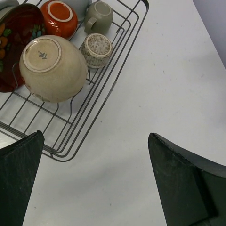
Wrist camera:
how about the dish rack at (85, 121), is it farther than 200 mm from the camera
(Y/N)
Y
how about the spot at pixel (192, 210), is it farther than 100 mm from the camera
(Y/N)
N
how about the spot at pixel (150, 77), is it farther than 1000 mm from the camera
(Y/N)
N
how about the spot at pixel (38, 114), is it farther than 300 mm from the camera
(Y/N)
Y
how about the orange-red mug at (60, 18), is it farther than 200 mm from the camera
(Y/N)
Y
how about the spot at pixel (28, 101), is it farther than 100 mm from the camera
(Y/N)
Y
